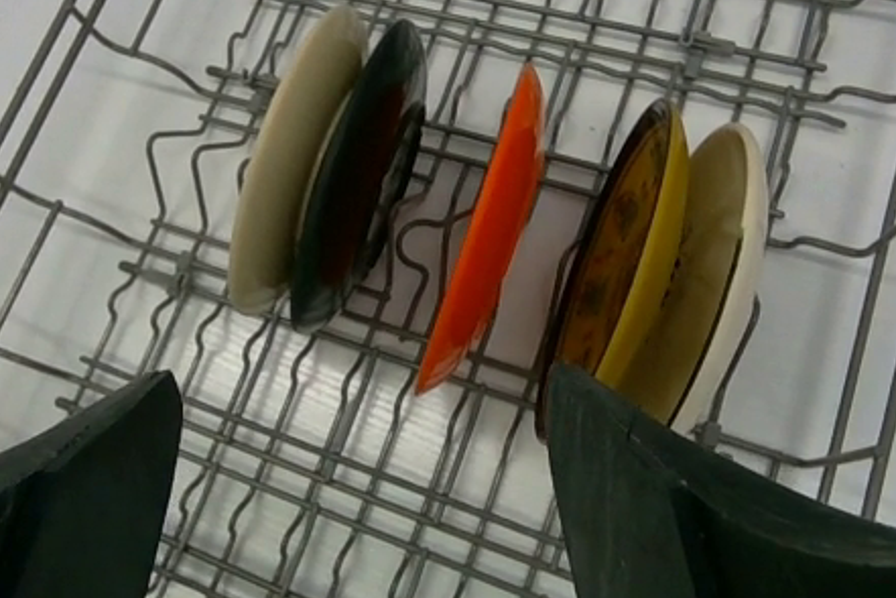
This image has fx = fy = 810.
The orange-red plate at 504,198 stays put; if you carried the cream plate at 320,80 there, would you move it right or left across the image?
Right
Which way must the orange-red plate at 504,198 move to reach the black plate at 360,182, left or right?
Left
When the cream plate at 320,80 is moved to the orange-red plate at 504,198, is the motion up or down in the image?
Down
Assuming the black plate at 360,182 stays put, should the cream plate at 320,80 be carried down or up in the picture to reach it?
Down
